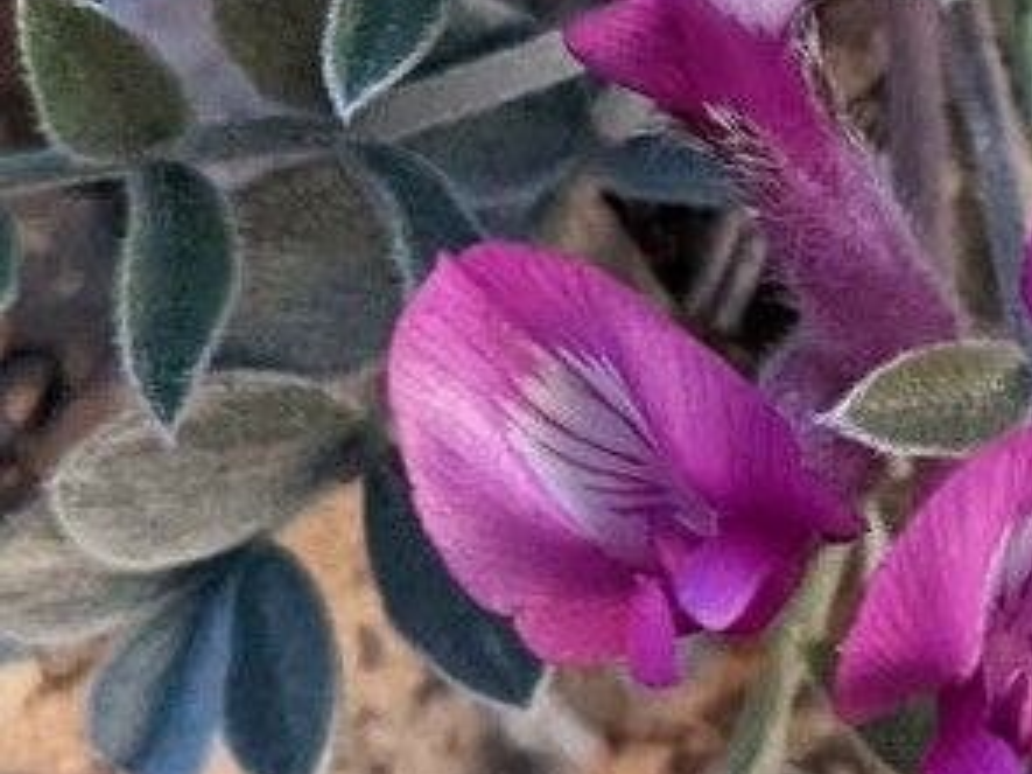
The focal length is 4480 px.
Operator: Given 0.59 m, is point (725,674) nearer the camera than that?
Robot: Yes.
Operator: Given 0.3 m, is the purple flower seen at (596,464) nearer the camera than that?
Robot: Yes.
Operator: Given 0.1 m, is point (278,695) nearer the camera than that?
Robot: No.
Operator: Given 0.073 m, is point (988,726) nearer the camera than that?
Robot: No.
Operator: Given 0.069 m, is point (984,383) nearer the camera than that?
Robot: No.
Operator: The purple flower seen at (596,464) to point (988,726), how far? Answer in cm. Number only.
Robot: 1.8
